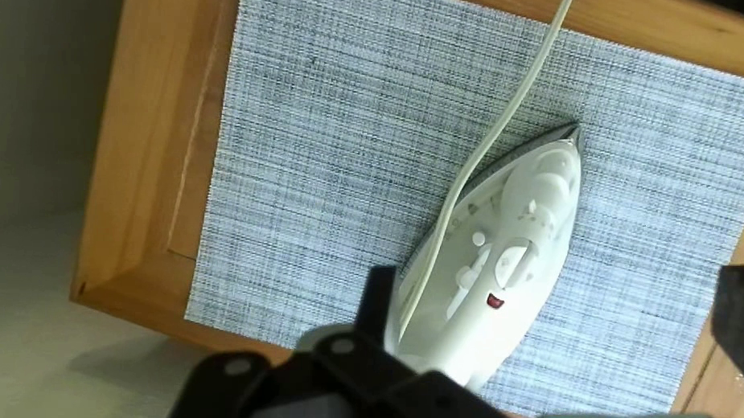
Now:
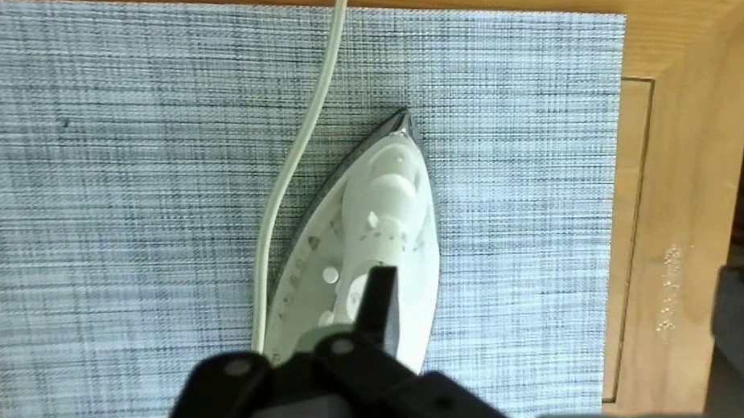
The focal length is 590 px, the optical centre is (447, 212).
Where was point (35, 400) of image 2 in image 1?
[224, 262]
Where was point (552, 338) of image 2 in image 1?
[638, 352]
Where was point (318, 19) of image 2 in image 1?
[530, 30]
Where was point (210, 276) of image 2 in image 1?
[379, 209]
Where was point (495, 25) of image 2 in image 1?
[676, 72]
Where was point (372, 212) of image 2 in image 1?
[533, 200]
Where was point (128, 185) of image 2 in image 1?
[342, 120]
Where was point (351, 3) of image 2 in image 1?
[562, 24]
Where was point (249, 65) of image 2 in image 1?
[463, 53]
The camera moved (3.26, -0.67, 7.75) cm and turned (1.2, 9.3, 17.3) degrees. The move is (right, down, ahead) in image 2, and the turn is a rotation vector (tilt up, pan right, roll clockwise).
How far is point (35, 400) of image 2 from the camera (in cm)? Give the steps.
In image 1: (224, 262)
Lens distortion: small
Without the rotation = (224, 262) rotated by (-1.2, -9.3, -17.3) degrees = (137, 363)
Disparity in x = 137 - 35 = 102 px
Pixels from centre = 137 - 447 = -310 px
Depth = (focal length × move right - pixels from centre × move ahead) / disparity = (590 × 3.26 - (-310) × 7.75) / 102 = (1923.4 - (-2402.5)) / 102 = 4325.9 / 102 = 42.4 cm
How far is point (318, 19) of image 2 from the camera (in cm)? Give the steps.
In image 1: (530, 30)
Lens distortion: small
Without the rotation = (530, 30) rotated by (-1.2, -9.3, -17.3) degrees = (380, 42)
Disparity in x = 380 - 318 = 62 px
Pixels from centre = 380 - 447 = -67 px
Depth = (focal length × move right - pixels from centre × move ahead) / disparity = (590 × 3.26 - (-67) × 7.75) / 62 = (1923.4 - (-519.25)) / 62 = 2442.65 / 62 = 39.4 cm
